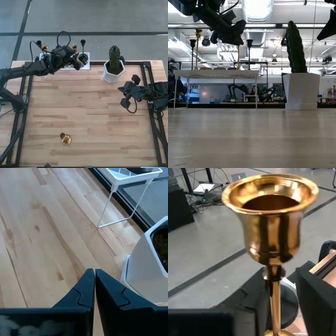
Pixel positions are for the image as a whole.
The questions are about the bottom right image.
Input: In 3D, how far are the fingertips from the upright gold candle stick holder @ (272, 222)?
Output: 0.052m away.
